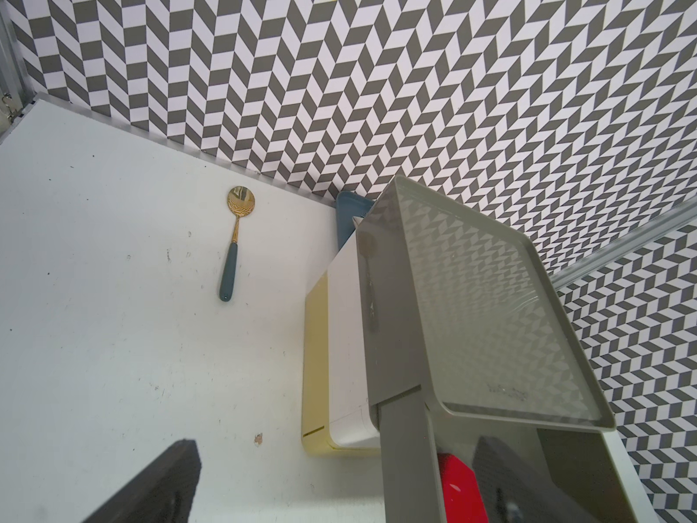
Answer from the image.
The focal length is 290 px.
Q1. What advance is still needed to bring the fingertips level with the white tier located at (x=345, y=326) in centimetres? Return JSON.
A1. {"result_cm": 19.0}

Q2. How far left/right must the TCP travel to sit in line with the white tier located at (x=345, y=326) in centimetres? Return JSON. Count right as positive.
A2. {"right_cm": 2.4}

